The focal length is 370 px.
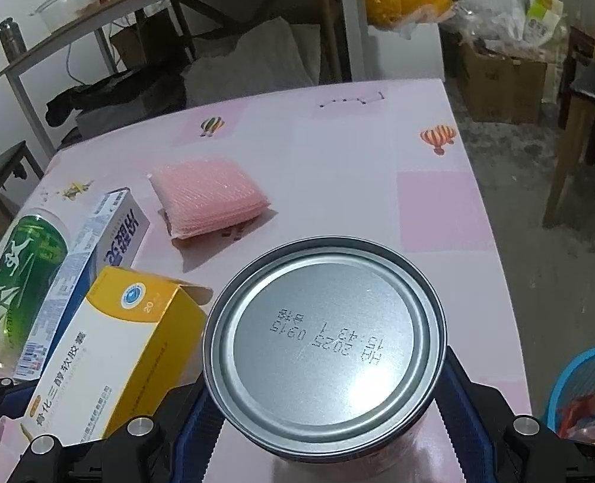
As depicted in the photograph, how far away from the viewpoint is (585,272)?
2.236 ft

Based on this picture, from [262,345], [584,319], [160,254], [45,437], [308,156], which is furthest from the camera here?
[584,319]

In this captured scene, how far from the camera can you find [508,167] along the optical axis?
1.006 m

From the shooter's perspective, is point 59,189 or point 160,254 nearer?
point 160,254

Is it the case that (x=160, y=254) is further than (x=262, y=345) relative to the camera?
Yes

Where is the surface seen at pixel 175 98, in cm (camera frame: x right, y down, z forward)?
(-43.3, -50.0, 116.3)

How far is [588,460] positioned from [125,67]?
194.4 centimetres

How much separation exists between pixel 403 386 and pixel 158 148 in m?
0.480

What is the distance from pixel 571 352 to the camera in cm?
56.5

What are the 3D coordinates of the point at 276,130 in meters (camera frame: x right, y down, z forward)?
(-0.026, -0.131, 0.418)

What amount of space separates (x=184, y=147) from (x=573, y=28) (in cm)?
130.3

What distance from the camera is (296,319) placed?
4.20 inches

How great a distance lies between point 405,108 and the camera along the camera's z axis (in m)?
0.394

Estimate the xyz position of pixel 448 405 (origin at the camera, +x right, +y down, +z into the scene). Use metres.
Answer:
(0.043, 0.047, 0.091)

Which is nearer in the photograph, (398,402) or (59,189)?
(398,402)

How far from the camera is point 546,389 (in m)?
0.533

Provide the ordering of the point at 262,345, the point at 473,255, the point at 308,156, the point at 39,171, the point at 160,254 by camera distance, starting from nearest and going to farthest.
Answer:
the point at 262,345 < the point at 473,255 < the point at 160,254 < the point at 308,156 < the point at 39,171

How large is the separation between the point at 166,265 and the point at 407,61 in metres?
1.444

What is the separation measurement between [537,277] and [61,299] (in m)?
0.877

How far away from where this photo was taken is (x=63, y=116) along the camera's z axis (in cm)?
107.5

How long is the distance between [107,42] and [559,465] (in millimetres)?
1809

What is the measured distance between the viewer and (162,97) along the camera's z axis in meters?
1.120

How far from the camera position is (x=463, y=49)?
4.015 ft
